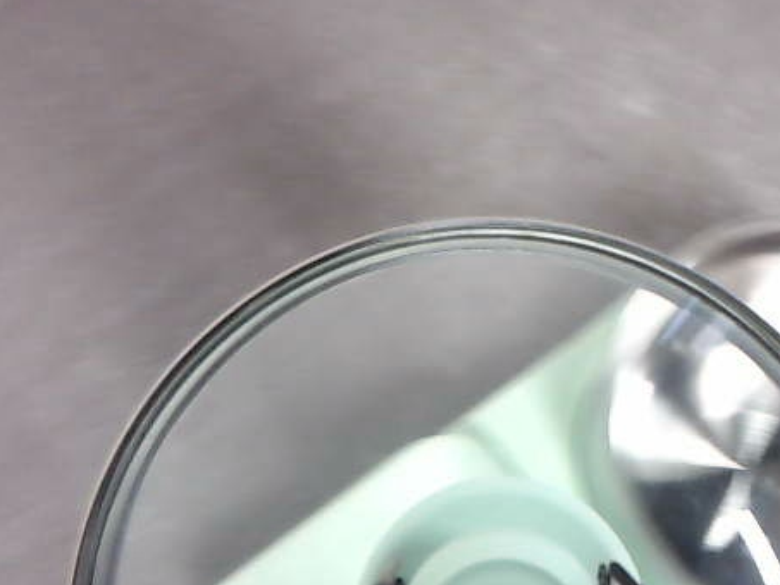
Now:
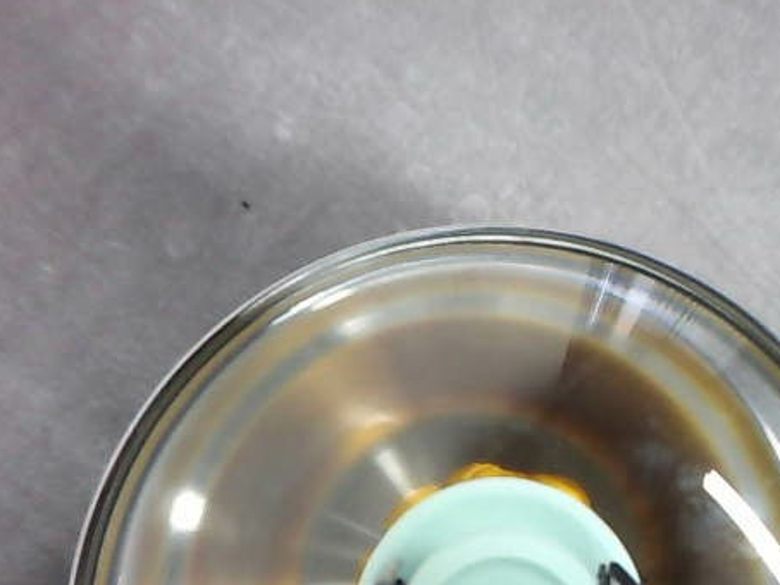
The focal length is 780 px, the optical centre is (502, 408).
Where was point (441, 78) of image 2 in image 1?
[777, 96]
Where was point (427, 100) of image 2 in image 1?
[762, 111]
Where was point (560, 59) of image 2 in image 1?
out of view
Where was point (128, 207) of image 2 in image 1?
[519, 139]
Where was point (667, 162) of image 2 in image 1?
out of view
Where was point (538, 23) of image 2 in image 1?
out of view
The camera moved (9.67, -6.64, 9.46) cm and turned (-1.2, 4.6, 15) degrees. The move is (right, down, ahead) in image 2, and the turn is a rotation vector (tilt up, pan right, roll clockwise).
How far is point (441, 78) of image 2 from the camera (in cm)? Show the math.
In image 1: (777, 96)
Lens distortion: small
Corrected for the turn = (777, 96) rotated by (1.2, -4.6, -15) degrees = (621, 32)
Parallax in x = 621 - 441 = 180 px
Pixels from centre = 621 - 502 = 119 px
Depth = (focal length × move right - pixels from centre × move ahead) / parallax = (780 × 9.67 - 119 × 9.46) / 180 = (7542.6 - 1125.74) / 180 = 6416.86 / 180 = 35.6 cm
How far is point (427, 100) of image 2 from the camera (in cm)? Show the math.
In image 1: (762, 111)
Lens distortion: small
Corrected for the turn = (762, 111) rotated by (1.2, -4.6, -15) degrees = (611, 49)
Parallax in x = 611 - 427 = 184 px
Pixels from centre = 611 - 502 = 109 px
Depth = (focal length × move right - pixels from centre × move ahead) / parallax = (780 × 9.67 - 109 × 9.46) / 184 = (7542.6 - 1031.14) / 184 = 6511.46 / 184 = 35.4 cm
